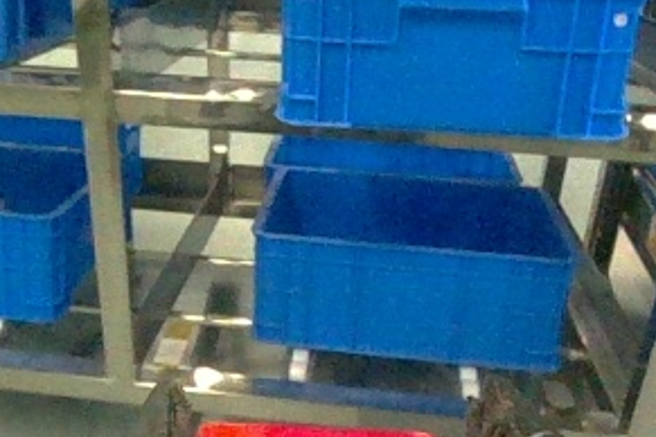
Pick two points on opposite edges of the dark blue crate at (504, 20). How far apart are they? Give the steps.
Physical size ~ 30.7 cm
Edge pixels: (284, 9), (637, 27)
Apparent size = sqrt((637 - 284)**2 + (27 - 9)**2) = 353 px
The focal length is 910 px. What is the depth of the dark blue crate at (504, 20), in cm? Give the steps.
Distance = focal length * physical size / apparent size = 910 * 30.7 / 353 = 79.1 cm
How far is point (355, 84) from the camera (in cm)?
82.4
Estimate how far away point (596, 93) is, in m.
0.80
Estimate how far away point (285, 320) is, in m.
1.25
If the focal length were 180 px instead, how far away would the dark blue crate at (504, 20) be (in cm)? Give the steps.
Distance = focal length * physical size / apparent size = 180 * 30.7 / 353 = 15.7 cm
